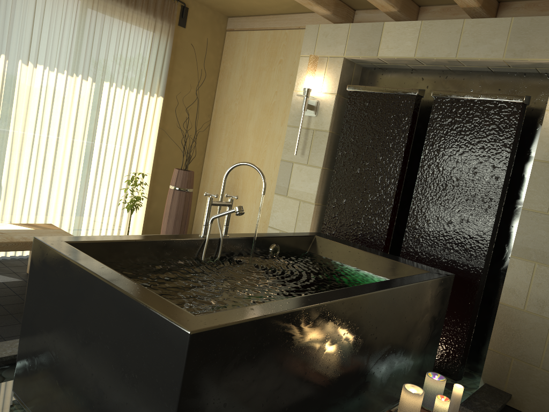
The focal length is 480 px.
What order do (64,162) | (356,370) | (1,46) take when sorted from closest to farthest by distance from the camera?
(356,370)
(1,46)
(64,162)

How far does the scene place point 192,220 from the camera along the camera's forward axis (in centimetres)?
549

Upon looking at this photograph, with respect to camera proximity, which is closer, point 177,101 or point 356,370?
point 356,370

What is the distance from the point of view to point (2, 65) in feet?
12.1

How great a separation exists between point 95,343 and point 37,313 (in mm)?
466

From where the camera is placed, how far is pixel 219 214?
2649mm

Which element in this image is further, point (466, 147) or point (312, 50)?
point (312, 50)

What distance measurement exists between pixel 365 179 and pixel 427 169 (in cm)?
50

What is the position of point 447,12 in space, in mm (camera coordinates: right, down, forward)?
(1342, -1443, 3677)

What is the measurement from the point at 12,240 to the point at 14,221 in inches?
36.4

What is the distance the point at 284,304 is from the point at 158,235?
102 cm

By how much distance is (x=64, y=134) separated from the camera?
13.5ft

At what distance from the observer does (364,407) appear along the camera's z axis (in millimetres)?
2361

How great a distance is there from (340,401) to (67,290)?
4.18ft

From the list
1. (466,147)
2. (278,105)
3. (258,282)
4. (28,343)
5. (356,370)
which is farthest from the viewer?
(278,105)

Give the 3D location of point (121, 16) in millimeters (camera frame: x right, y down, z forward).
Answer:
(-1385, -1650, 4303)

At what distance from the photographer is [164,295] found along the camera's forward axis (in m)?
1.94

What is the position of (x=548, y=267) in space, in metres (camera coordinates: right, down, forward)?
(1.66, 0.42, 2.88)

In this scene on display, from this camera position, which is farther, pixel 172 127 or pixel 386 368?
pixel 172 127

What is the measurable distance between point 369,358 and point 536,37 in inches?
88.4

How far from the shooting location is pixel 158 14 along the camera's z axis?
4.57 m

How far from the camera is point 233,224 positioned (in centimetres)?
508

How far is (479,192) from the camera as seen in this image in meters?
3.18
